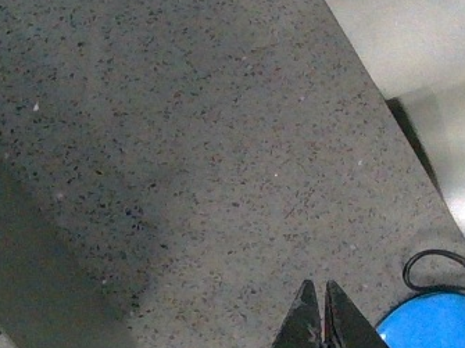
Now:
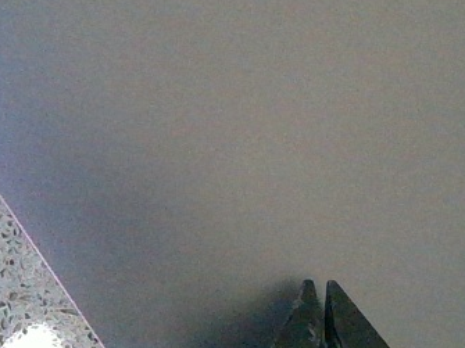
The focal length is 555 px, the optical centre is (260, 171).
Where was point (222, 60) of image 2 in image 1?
out of view
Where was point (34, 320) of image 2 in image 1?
out of view
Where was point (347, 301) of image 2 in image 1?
on the gripper
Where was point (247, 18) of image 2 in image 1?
out of view
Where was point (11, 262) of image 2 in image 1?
out of view
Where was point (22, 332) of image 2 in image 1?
out of view
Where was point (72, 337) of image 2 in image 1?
out of view
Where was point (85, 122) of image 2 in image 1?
out of view
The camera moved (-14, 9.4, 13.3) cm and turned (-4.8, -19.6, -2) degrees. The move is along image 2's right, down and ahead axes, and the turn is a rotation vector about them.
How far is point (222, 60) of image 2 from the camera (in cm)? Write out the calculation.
Match in image 1: out of view, so can't triangulate
Estimated depth ~ 11.2 cm
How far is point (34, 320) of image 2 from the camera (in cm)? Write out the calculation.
Match in image 1: out of view, so can't triangulate
Estimated depth ~ 17.7 cm
